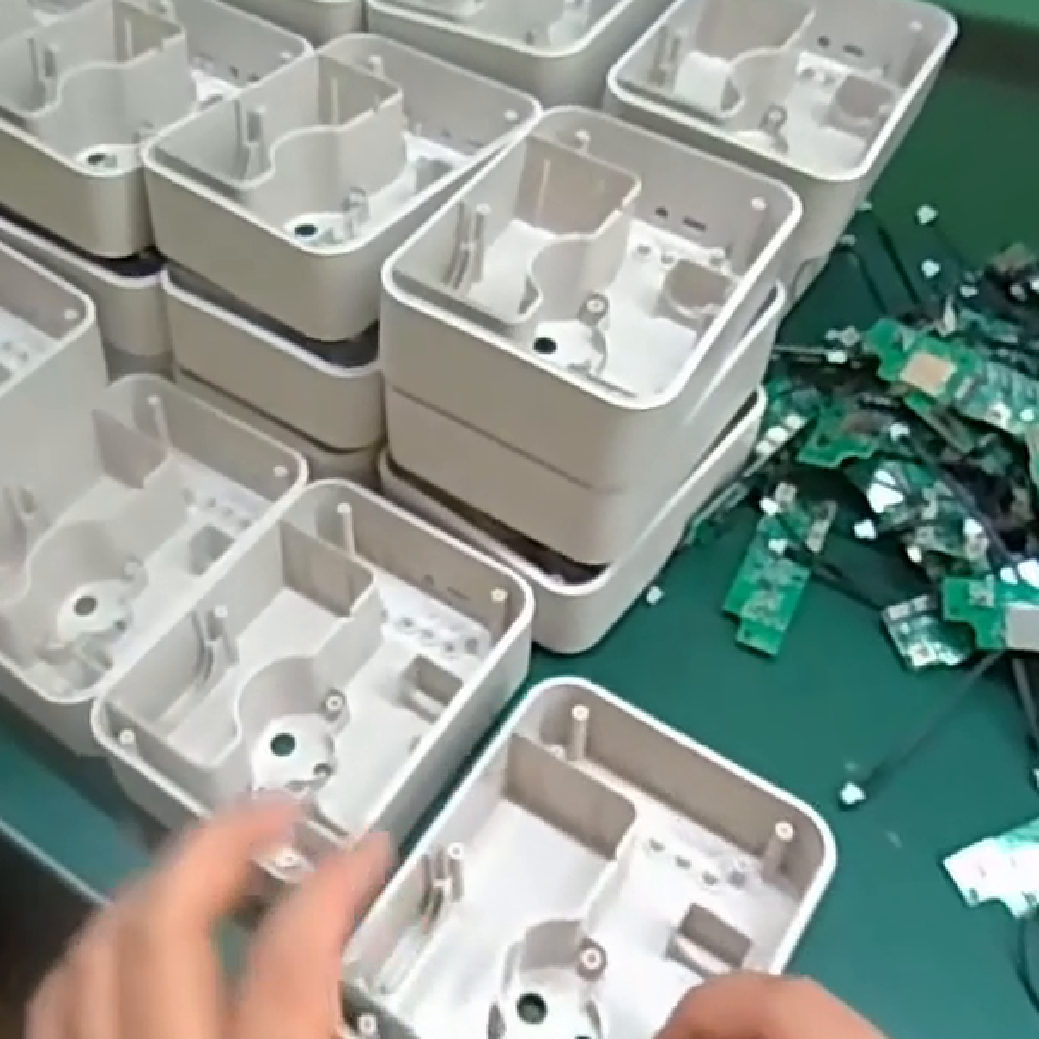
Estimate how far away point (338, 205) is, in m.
0.431
